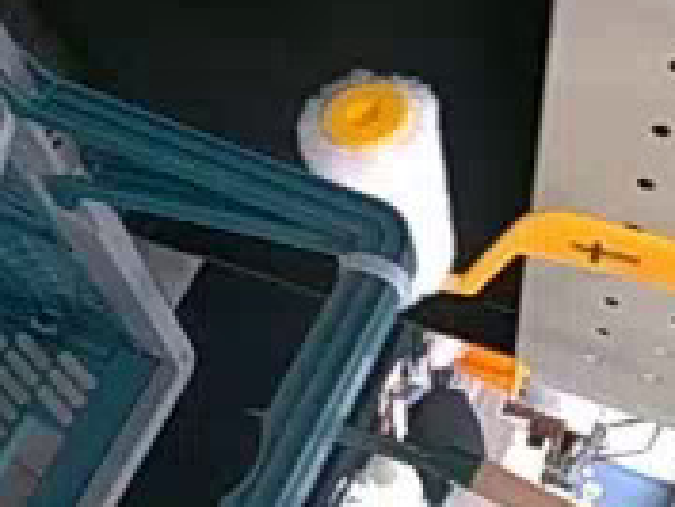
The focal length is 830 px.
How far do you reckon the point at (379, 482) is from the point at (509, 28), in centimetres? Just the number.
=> 121
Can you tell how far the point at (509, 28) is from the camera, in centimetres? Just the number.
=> 31
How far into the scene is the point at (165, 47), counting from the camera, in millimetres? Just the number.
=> 404
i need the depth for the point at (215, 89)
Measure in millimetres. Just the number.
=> 414
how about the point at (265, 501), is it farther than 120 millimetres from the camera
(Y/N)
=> Y
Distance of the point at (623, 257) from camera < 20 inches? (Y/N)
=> Y
